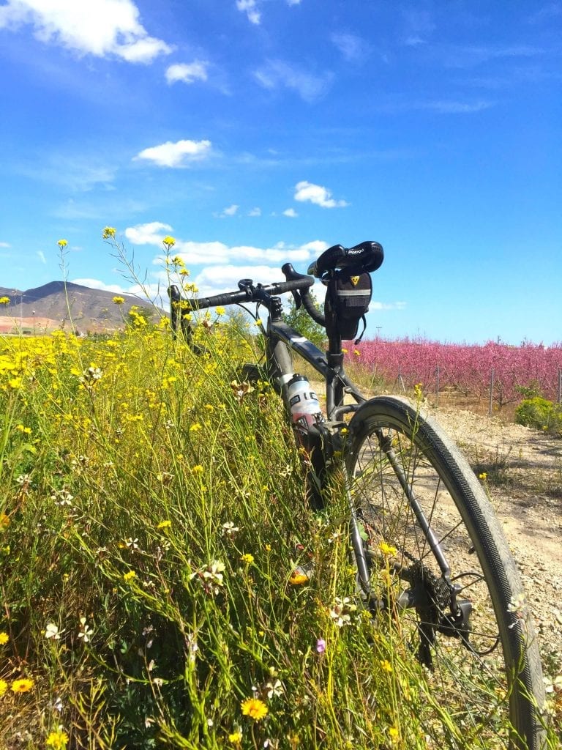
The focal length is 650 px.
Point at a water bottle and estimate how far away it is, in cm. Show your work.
Pixel: (303, 403)
Endpoints: (295, 373), (309, 427)
Size in pixels = √((309 - 295)² + (427 - 373)²) = 56 px
Actual size ≈ 11.9 cm
Distance = focal length · actual size / size in pixels = 650 · 11.9 / 56 = 138.1 cm
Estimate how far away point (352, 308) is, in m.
1.367
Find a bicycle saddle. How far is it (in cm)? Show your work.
Pixel: (348, 258)
Endpoints: (309, 266), (383, 252)
Size in pixels = √((383 - 309)² + (266 - 252)²) = 75 px
Actual size ≈ 16.0 cm
Distance = focal length · actual size / size in pixels = 650 · 16.0 / 75 = 138.7 cm
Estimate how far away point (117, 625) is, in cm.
111.1
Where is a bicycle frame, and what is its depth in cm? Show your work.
Pixel: (314, 358)
Endpoints: (263, 300), (356, 408)
Size in pixels = √((356 - 263)² + (408 - 300)²) = 143 px
Actual size ≈ 32.2 cm
Distance = focal length · actual size / size in pixels = 650 · 32.2 / 143 = 146.4 cm
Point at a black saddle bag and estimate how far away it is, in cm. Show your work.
Pixel: (347, 302)
Endpoints: (342, 338), (353, 269)
Size in pixels = √((353 - 342)² + (338 - 269)²) = 70 px
Actual size ≈ 14.9 cm
Distance = focal length · actual size / size in pixels = 650 · 14.9 / 70 = 138.4 cm
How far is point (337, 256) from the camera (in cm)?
136.0
